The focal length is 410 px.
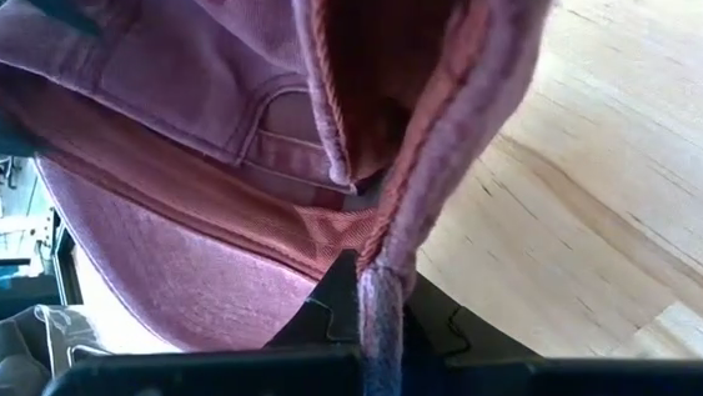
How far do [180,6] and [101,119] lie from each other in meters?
0.050

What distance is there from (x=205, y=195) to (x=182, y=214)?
0.011 m

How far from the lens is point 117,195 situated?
148mm

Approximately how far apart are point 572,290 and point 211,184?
0.145 m

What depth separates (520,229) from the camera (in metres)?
0.169

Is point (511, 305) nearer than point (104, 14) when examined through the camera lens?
No

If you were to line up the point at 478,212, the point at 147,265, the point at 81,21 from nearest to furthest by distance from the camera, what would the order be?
1. the point at 81,21
2. the point at 147,265
3. the point at 478,212

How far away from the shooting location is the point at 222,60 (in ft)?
0.505

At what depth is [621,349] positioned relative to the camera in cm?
14.2

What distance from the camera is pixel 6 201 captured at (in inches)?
140.50

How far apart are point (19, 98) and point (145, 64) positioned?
0.142 ft

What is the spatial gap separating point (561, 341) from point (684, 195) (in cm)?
6.7

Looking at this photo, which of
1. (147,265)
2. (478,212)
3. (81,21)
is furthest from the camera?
(478,212)

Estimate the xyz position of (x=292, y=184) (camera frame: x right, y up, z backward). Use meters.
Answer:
(-0.023, 0.005, -0.161)

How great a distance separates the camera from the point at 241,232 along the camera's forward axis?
15.3cm

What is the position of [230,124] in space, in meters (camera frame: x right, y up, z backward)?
(-0.047, 0.029, -0.158)

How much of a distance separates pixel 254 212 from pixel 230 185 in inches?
0.58

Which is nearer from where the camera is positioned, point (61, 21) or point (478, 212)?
point (61, 21)

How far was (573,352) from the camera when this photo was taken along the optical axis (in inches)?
5.99

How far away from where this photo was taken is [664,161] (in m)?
0.138

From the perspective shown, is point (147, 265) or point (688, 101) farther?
point (147, 265)

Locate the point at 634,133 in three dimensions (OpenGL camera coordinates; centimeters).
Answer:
(10.1, 2.3, -14.4)

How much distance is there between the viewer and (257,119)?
0.160 metres
